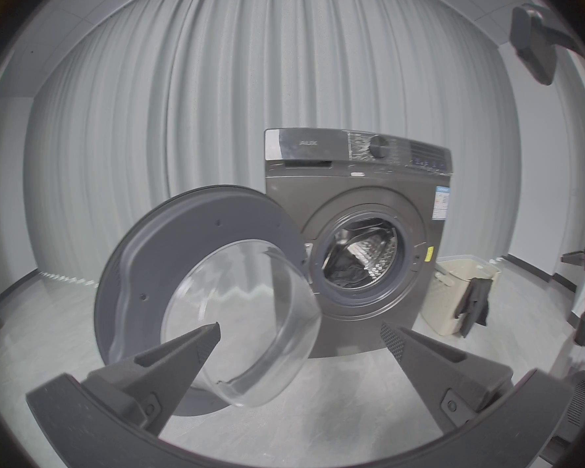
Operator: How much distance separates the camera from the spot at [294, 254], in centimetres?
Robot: 39.4 centimetres or so.
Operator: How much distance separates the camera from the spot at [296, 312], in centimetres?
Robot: 36.5 centimetres or so.
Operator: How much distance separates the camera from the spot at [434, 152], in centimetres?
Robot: 40.3 centimetres or so.
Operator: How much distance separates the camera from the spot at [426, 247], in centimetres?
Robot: 49.3 centimetres or so.
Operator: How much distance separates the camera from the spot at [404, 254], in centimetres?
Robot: 51.0 centimetres or so.
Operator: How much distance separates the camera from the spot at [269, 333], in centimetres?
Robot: 36.8 centimetres or so.
